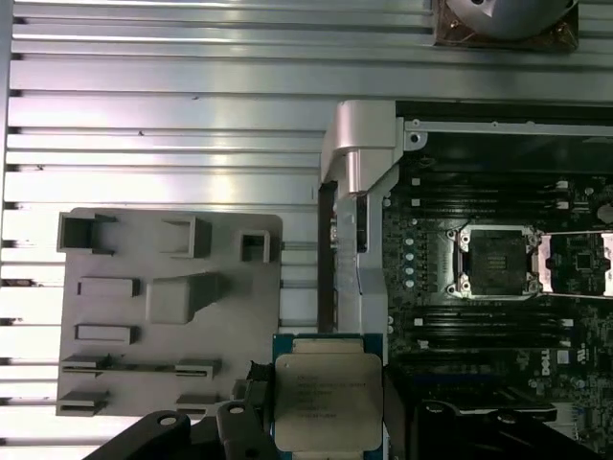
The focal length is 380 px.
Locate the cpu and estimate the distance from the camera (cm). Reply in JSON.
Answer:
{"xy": [328, 402], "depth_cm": 15.0}

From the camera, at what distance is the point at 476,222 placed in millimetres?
382

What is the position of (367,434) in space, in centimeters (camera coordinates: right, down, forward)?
(2.5, 7.9, 14.9)

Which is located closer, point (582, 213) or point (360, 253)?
point (360, 253)

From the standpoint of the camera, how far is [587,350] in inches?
14.97

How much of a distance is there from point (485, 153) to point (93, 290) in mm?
386

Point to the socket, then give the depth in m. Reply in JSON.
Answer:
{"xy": [498, 261], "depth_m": 0.380}

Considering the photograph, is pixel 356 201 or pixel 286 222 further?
pixel 286 222

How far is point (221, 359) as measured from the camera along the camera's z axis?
15.08 inches

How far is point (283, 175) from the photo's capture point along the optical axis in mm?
400

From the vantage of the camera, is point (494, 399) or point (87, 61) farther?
point (87, 61)

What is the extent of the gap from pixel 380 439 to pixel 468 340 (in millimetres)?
264

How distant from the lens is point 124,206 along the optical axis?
0.393m

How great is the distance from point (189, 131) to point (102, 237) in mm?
140

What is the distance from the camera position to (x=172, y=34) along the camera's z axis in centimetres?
40.6

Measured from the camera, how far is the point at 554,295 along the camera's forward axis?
380 mm

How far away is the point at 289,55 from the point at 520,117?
0.259m

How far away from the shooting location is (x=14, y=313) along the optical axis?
1.262 ft

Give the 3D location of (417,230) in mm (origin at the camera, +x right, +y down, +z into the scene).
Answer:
(113, -5, 382)
